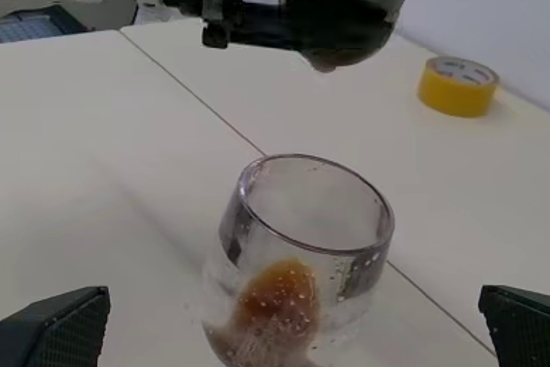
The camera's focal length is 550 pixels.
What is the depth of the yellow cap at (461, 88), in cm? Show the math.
Actual size ≈ 8.0 cm
Opposite edges: (422, 76), (492, 98)
Size in pixels = √((492 - 422)² + (98 - 76)²) = 73 px
Depth = focal length × actual size / size in pixels = 550 × 8.0 / 73 = 60.3 cm
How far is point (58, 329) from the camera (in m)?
0.078
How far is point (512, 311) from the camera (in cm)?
9.3
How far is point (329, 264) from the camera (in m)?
0.182
